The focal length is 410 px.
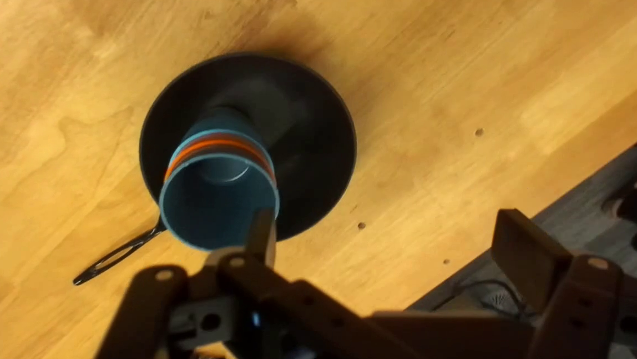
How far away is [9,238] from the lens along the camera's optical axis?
384mm

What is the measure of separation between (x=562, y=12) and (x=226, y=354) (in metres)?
0.53

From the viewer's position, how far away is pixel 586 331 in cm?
8.3

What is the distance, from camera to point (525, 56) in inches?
15.55

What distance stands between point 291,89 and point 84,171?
0.20m

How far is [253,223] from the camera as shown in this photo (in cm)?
13.9

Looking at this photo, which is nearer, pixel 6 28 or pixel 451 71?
pixel 6 28

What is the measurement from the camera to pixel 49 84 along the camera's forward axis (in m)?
0.33

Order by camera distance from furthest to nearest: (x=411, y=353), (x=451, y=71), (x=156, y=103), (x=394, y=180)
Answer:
(x=394, y=180) → (x=451, y=71) → (x=156, y=103) → (x=411, y=353)

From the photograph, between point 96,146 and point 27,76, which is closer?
point 27,76

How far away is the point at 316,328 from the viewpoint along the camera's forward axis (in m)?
0.08

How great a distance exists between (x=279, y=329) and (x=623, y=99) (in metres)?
0.49

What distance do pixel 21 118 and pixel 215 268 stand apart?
1.041 ft

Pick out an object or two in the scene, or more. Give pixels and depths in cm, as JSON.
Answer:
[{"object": "black bowl", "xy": [311, 136], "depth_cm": 38.0}, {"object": "dark blue cup", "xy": [210, 209], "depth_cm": 31.8}]

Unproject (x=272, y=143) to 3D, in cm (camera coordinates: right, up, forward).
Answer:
(-4.4, 3.4, 38.9)

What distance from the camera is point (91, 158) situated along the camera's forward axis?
1.188 feet

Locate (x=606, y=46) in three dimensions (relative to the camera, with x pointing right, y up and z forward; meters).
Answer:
(0.282, 0.130, 0.407)

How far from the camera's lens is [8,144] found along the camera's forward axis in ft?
1.12
